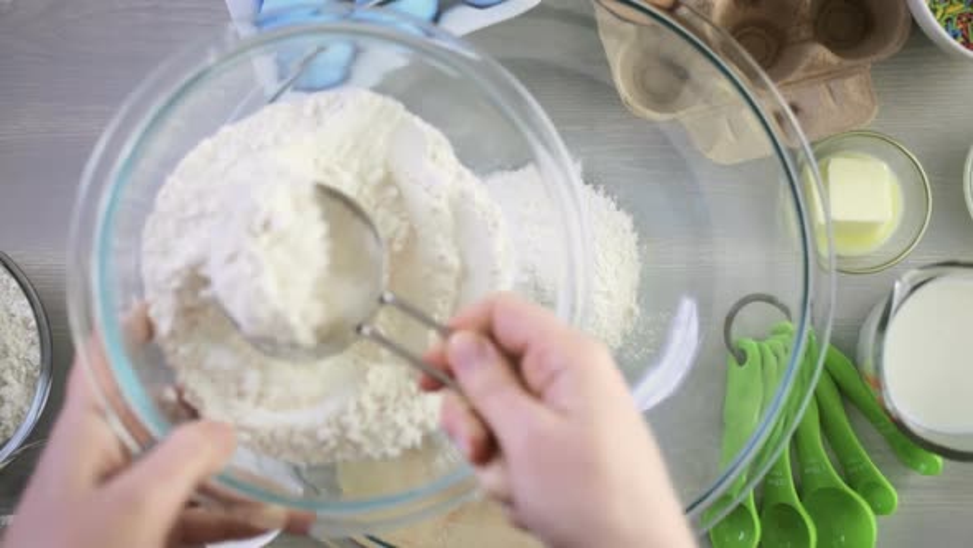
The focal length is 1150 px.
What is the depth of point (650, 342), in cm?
58.1
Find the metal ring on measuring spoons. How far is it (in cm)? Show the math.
Location: (737, 311)
Endpoints: (724, 342), (772, 296)
Size in the image = sqrt((772 - 724)**2 + (342 - 296)**2) = 66 px
True size ~ 3.4 cm
Depth = focal length * true size / size in the image = 1150 * 3.4 / 66 = 59.2 cm
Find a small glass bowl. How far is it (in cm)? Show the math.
Location: (906, 187)
Endpoints: (873, 132), (897, 263)
Size in the image = sqrt((897 - 873)**2 + (263 - 132)**2) = 133 px
True size ~ 7.4 cm
Depth = focal length * true size / size in the image = 1150 * 7.4 / 133 = 64.0 cm
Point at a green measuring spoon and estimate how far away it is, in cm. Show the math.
Location: (853, 451)
Endpoints: (818, 382), (886, 514)
Size in the image = sqrt((886 - 818)**2 + (514 - 382)**2) = 148 px
True size ~ 8.1 cm
Depth = focal length * true size / size in the image = 1150 * 8.1 / 148 = 62.9 cm
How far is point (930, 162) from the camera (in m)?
0.650
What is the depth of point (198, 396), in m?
0.484
